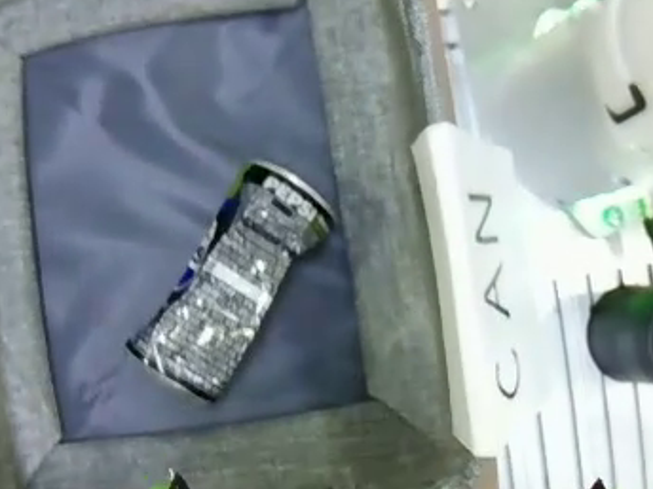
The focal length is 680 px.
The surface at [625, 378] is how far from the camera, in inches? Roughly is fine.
18 inches.
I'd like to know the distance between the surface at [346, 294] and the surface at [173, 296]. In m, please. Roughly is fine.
0.08 metres.
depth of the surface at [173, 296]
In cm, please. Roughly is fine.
32 centimetres.
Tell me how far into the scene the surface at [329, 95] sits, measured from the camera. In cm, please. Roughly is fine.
35 centimetres.
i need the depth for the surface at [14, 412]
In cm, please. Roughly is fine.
30 centimetres.
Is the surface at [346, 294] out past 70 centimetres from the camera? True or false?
False.
